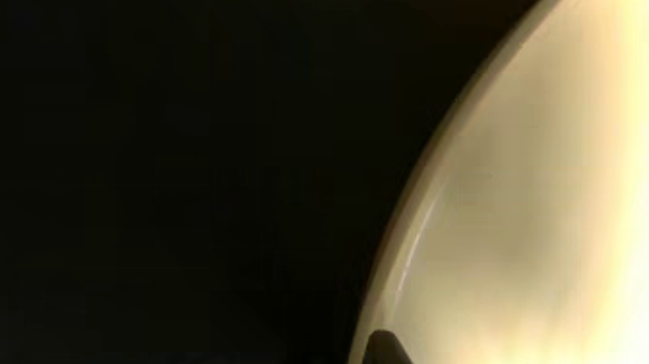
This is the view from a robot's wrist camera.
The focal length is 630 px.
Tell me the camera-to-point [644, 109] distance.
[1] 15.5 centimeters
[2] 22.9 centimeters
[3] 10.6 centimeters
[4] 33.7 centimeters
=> 3
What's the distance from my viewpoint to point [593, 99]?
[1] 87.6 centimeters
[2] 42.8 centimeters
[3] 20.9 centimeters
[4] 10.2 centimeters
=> 4
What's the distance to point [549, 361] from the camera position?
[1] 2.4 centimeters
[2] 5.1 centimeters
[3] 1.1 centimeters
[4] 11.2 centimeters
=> 4
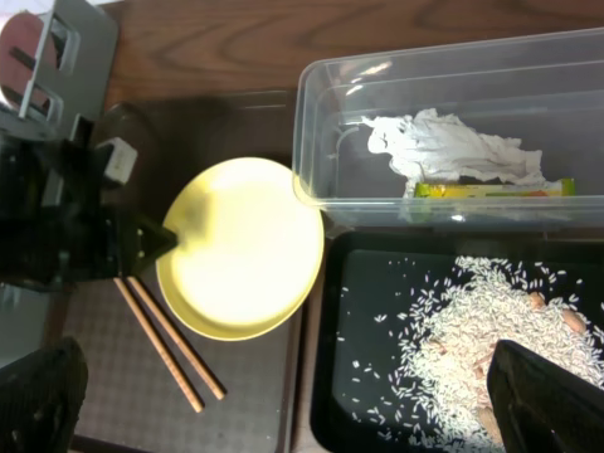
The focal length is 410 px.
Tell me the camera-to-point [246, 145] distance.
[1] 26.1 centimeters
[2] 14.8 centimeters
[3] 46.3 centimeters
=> 3
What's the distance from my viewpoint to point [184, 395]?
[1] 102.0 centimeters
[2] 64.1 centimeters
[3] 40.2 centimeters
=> 3
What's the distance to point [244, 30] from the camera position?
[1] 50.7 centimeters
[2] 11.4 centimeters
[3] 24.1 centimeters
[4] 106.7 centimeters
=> 1
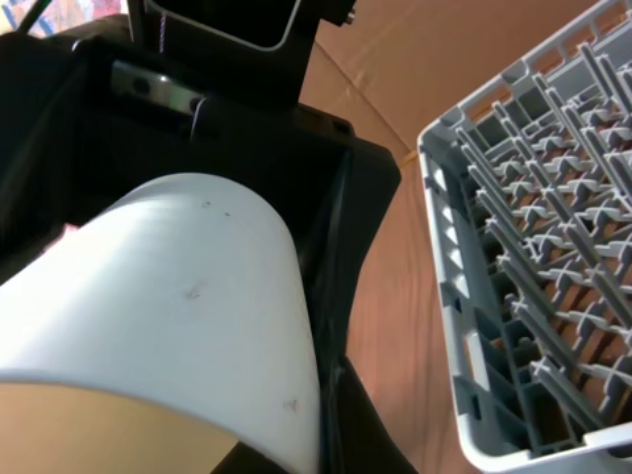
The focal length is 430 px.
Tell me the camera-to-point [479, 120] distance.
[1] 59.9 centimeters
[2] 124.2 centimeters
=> 1
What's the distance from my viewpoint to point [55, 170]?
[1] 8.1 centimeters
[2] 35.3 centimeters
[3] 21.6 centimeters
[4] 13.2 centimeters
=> 4
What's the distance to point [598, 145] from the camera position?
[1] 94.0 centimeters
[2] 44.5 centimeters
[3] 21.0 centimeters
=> 2
